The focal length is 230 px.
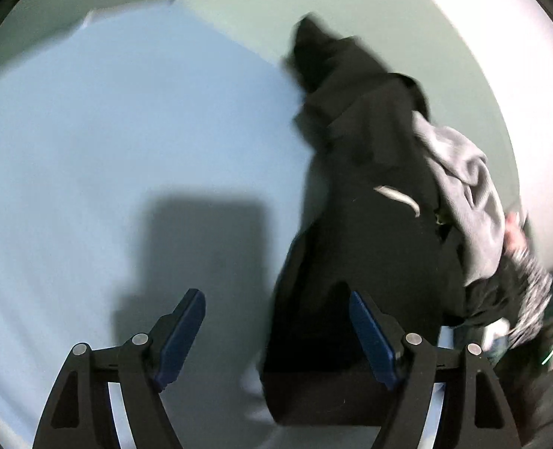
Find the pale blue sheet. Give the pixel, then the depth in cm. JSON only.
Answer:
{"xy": [111, 131], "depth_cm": 12.4}

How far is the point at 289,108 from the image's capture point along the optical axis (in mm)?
266

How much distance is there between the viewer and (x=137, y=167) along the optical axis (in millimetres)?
130

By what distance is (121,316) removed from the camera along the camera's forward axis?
0.303ft

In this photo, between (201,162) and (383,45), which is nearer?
(201,162)

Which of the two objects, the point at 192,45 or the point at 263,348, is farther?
the point at 192,45

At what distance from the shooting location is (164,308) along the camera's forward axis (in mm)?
109

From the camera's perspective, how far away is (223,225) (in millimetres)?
153

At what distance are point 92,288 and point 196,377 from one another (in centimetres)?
7.4

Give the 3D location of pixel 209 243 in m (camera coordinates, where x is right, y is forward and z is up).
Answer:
(-0.043, 0.142, -0.012)

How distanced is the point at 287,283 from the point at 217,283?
0.049 metres

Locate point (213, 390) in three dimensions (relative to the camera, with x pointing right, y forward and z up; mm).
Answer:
(-36, 102, -94)

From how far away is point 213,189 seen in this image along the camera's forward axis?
0.522 feet

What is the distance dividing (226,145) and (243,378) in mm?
174

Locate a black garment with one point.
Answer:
(362,244)

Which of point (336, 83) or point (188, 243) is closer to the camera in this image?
point (188, 243)

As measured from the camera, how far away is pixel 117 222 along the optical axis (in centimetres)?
11.0

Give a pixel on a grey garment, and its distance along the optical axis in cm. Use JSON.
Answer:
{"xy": [467, 184], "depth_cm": 23.1}

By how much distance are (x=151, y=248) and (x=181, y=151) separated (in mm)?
77

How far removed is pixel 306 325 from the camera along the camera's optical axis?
124mm
